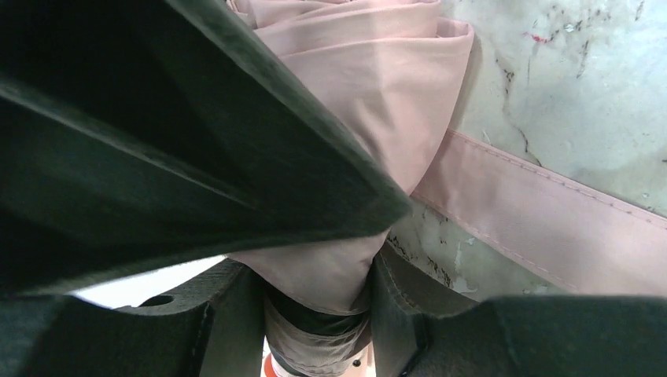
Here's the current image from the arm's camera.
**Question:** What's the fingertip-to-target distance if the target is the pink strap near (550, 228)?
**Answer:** 8.6 cm

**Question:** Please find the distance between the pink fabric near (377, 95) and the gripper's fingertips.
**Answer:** 7.6 cm

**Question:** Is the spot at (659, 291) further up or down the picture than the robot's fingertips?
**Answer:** down

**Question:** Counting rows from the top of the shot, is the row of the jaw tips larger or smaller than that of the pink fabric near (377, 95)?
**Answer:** larger

